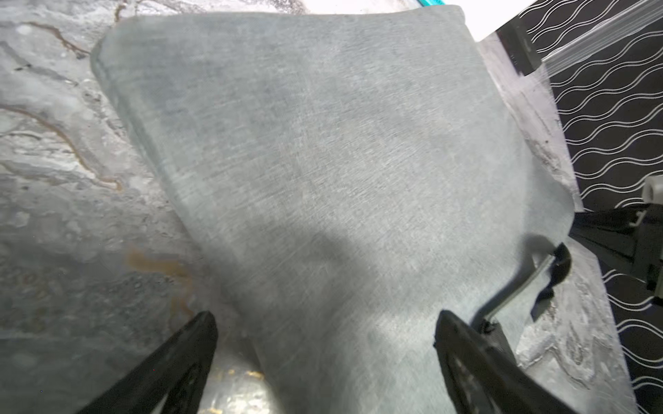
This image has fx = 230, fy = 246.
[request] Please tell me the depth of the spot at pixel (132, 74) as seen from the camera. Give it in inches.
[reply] 4.6 in
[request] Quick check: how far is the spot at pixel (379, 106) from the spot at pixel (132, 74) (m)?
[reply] 0.146 m
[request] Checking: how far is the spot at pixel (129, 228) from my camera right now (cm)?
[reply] 11.3 cm
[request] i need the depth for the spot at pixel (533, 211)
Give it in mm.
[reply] 260 mm
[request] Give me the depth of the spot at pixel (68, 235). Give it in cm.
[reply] 10.2 cm
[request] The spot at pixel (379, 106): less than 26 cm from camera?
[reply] yep
